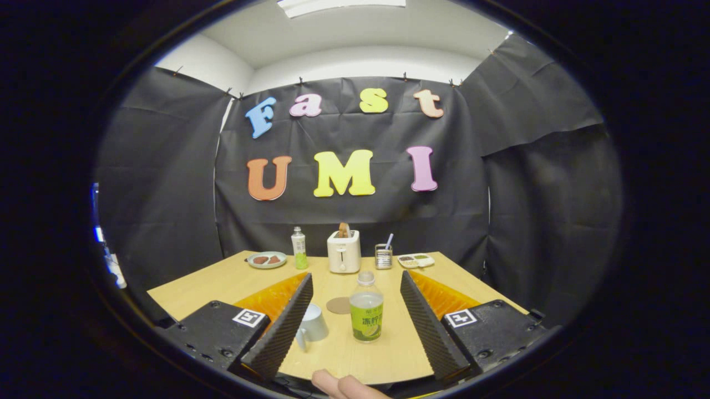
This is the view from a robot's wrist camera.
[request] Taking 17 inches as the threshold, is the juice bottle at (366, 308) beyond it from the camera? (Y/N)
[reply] N
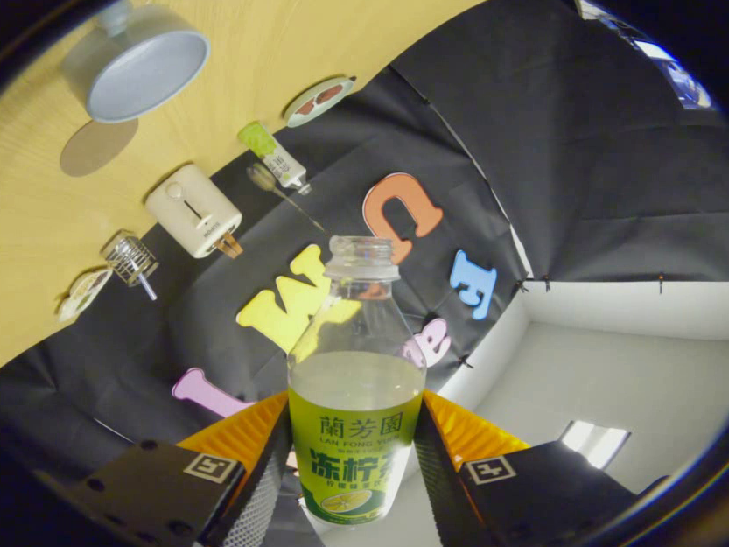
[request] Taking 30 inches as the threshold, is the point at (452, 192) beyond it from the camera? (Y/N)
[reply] Y
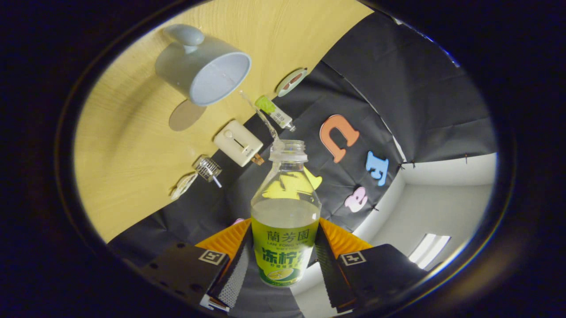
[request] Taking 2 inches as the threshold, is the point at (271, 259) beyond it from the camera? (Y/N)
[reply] Y
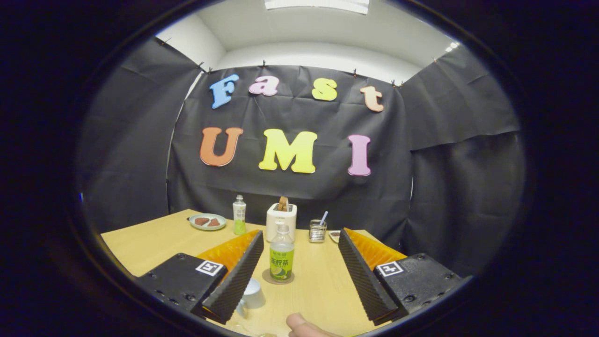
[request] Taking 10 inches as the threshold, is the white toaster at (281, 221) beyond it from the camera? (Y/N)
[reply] Y
